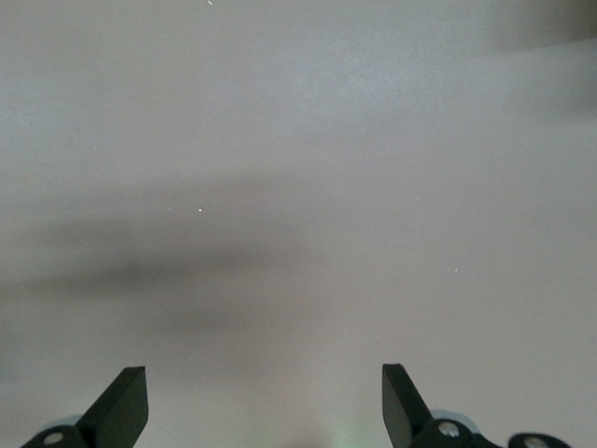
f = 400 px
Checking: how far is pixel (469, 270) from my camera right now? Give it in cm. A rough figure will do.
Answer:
61 cm
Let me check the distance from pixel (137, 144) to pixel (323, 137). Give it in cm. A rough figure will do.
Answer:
26 cm
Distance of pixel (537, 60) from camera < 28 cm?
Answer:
nope
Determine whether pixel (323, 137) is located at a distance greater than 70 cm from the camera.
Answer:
nope
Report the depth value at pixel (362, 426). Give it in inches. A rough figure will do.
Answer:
27 in
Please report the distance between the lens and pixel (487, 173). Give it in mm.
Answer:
572 mm
